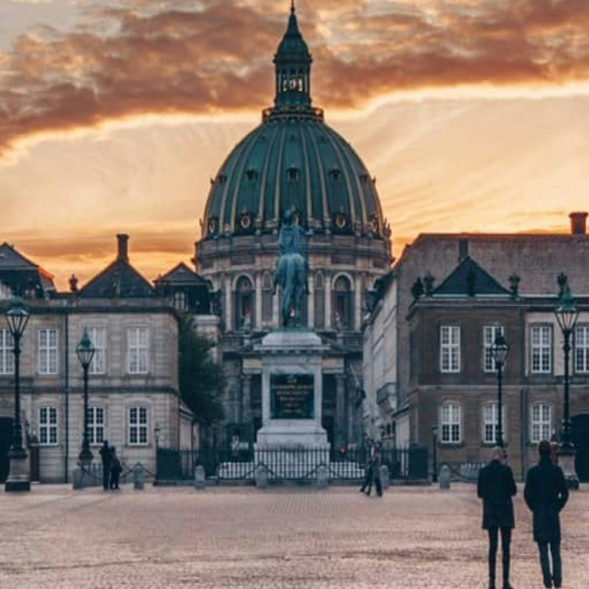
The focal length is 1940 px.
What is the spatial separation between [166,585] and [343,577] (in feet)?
7.97

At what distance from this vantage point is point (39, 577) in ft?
83.0

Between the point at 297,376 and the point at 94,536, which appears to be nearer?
the point at 94,536

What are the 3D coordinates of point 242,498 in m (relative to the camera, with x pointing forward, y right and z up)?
(53.87, -1.44, -5.66)

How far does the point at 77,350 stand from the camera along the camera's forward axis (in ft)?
224

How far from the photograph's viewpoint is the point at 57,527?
3724 cm

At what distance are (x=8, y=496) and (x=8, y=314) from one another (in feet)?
20.9

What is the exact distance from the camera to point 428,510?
146ft

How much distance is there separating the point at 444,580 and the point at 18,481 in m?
37.5

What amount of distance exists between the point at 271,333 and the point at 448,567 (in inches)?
1937

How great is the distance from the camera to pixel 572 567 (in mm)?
26328

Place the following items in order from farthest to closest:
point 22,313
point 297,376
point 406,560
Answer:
1. point 297,376
2. point 22,313
3. point 406,560

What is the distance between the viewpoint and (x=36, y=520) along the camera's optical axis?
39.9 m

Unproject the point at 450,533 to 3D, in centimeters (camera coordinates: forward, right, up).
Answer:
(3445, 276, -425)

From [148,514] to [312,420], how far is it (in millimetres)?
30007

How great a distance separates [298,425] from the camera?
239 feet

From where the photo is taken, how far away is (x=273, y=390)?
241 feet

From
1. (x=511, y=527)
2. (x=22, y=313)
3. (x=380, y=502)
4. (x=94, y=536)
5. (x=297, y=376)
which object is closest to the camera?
(x=511, y=527)

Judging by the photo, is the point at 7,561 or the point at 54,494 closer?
the point at 7,561

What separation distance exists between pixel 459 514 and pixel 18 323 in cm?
2276

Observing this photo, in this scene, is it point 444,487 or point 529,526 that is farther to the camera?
point 444,487

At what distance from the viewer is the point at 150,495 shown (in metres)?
57.7

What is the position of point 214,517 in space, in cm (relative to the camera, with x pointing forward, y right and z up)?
(4146, -171, -477)
